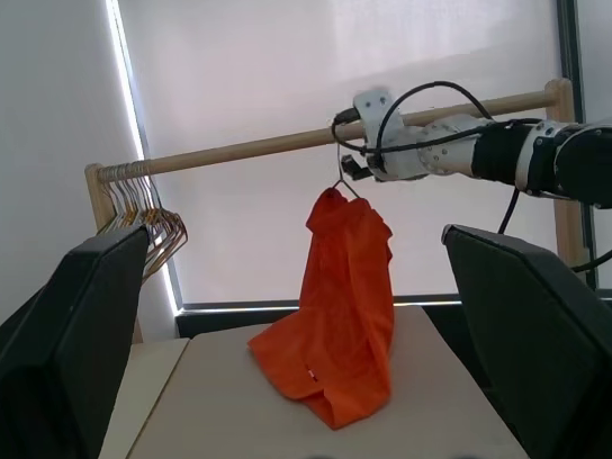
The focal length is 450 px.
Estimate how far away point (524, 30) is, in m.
1.196
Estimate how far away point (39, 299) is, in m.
0.069
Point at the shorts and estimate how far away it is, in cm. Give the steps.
Location: (335, 318)
Edge pixels: (303, 403), (386, 226)
Size in pixels = √((386 - 303)² + (403 - 226)²) = 195 px
Actual size ≈ 26.9 cm
Distance from the camera = focal length × actual size / size in pixels = 450 × 26.9 / 195 = 62.1 cm
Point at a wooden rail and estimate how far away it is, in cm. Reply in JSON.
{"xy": [267, 147], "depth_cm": 77.8}
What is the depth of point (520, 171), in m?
0.390
